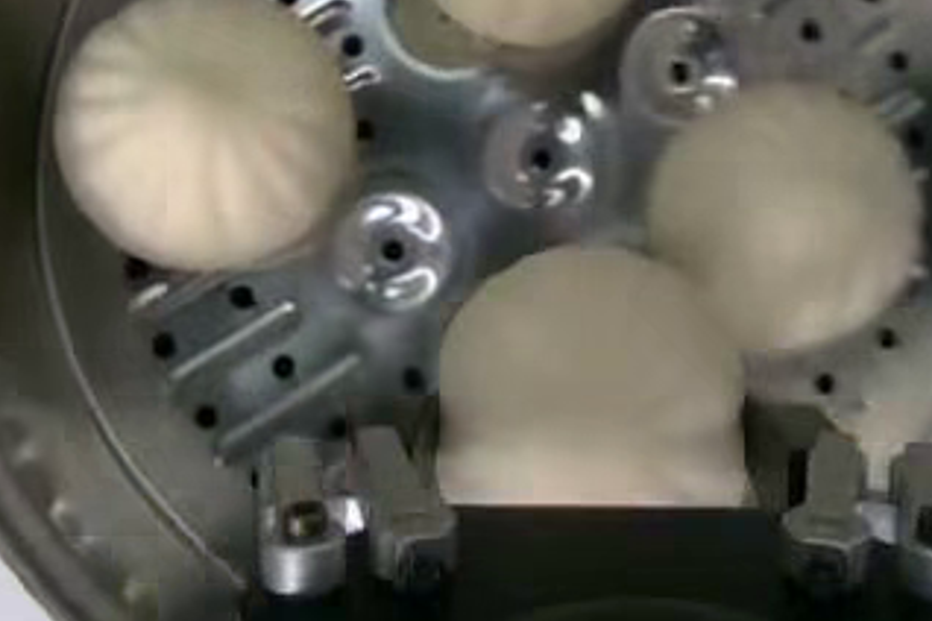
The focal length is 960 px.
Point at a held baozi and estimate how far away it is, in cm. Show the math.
Location: (587, 379)
Edges: (441, 374), (742, 374)
Size in the image = 742 - 441 = 301 px
Actual size ≈ 7.1 cm
Depth = focal length * actual size / size in the image = 960 * 7.1 / 301 = 22.6 cm
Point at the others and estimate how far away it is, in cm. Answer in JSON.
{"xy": [203, 124], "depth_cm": 22.7}
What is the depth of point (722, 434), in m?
0.216
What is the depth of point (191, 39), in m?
0.236
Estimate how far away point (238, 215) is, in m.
0.235
